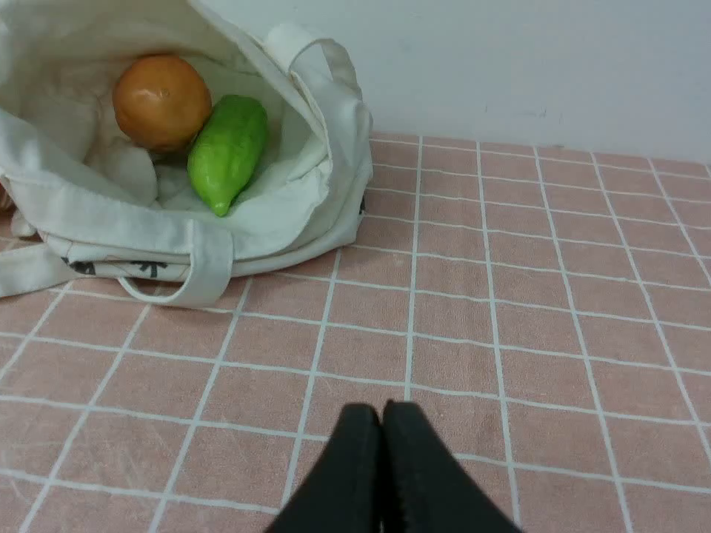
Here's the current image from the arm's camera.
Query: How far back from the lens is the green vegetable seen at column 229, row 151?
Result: The camera is 15.5 inches from the green vegetable seen at column 229, row 151.
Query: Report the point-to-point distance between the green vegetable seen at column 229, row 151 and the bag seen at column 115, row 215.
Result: Just about 3.7 inches.
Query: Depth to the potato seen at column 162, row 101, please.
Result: Roughly 15.1 inches.
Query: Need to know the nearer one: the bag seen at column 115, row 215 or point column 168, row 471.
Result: That's point column 168, row 471.
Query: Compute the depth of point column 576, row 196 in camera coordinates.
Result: About 18.8 inches.
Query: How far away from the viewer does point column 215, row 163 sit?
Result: About 15.3 inches.
